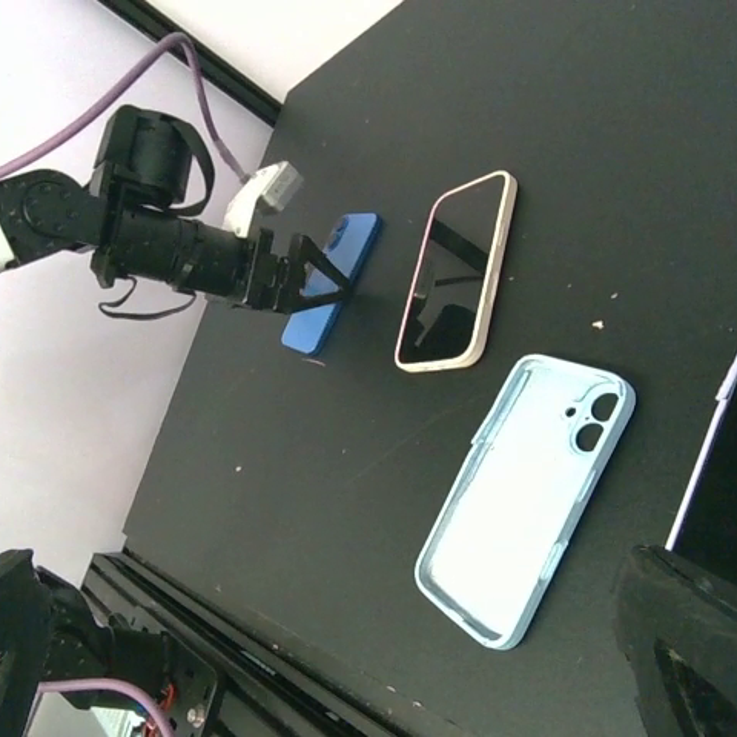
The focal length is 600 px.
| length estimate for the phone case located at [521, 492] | 153 mm. |
